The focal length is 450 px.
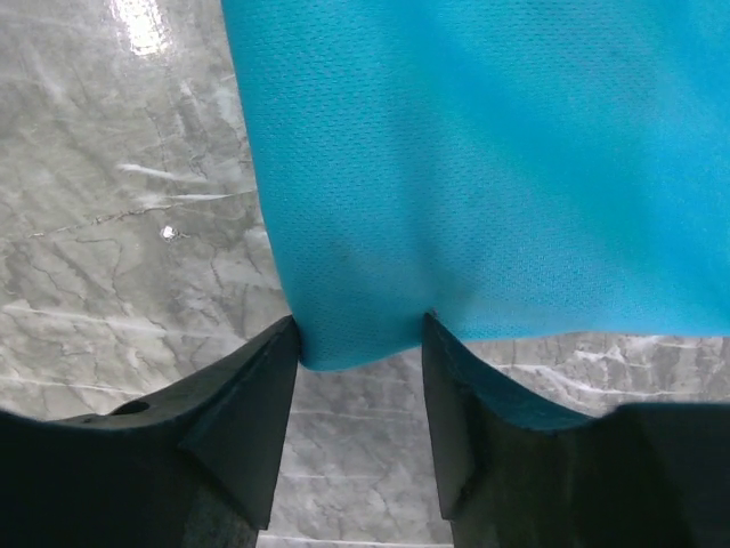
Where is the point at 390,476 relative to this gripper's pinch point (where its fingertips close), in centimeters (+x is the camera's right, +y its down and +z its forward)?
(1.2, 6.9, 4.2)

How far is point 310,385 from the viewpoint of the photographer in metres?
0.17

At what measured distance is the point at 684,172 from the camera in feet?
0.45

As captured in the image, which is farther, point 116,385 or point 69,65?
point 116,385

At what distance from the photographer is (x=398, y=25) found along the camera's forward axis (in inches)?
4.48

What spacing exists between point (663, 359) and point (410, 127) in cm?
14.1

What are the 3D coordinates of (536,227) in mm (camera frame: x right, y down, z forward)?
(50, -14, 139)

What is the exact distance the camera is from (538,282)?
0.474ft

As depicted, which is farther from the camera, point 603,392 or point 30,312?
point 603,392

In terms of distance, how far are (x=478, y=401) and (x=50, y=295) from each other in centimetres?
13.9

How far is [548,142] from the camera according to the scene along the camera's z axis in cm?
13.0

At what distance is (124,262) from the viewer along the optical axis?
14.0cm

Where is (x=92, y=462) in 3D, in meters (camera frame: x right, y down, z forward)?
(-0.030, 0.021, 0.048)

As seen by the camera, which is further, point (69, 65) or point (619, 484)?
point (69, 65)

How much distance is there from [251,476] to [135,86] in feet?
0.34

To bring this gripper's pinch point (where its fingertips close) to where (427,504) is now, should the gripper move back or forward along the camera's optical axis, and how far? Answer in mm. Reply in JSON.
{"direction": "forward", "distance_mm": 51}

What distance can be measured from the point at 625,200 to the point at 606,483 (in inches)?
4.88

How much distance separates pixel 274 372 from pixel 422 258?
5.5 centimetres

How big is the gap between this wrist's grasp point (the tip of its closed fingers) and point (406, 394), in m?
0.04

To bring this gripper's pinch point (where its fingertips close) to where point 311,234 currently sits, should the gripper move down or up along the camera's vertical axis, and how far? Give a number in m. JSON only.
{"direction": "up", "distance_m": 0.029}

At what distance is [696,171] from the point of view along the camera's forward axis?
5.43 inches

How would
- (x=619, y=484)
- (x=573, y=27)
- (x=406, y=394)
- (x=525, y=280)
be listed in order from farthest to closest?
1. (x=406, y=394)
2. (x=525, y=280)
3. (x=573, y=27)
4. (x=619, y=484)

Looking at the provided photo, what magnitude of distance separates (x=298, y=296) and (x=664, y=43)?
0.411ft

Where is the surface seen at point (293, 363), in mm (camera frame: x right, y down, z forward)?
(-25, 29, 139)

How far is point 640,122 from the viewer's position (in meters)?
0.13

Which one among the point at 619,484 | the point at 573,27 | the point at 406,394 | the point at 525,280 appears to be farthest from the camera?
the point at 406,394

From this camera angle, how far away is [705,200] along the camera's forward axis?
0.463ft
